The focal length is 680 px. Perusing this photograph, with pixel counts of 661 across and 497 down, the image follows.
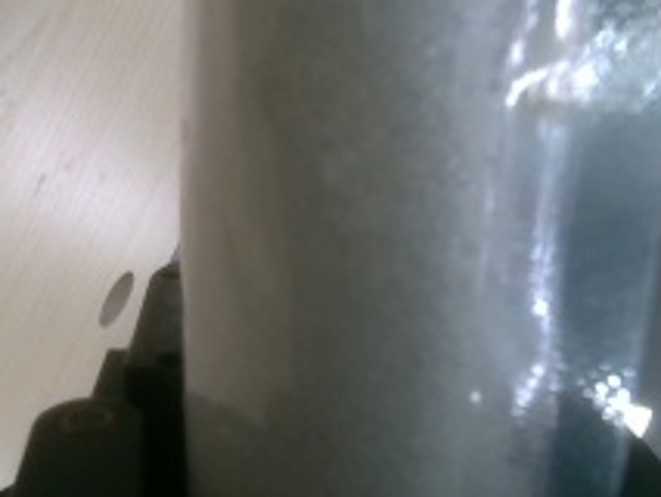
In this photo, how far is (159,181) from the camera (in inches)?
19.86

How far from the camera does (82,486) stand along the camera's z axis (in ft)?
0.199

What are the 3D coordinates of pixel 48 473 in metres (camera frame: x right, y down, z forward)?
(-0.027, 0.022, 0.062)

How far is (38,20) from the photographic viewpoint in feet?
0.927

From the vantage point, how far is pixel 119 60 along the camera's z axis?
367 millimetres

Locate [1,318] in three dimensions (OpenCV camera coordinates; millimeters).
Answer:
(-185, 39, 356)

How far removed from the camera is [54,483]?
6.1 cm

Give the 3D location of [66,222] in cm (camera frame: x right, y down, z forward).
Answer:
(-15.8, -1.6, 38.8)

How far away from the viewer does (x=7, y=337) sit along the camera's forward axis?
37.4 cm

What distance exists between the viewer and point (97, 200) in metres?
0.415

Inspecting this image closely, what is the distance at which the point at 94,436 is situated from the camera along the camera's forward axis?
0.226 feet

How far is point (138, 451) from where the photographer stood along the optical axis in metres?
0.067
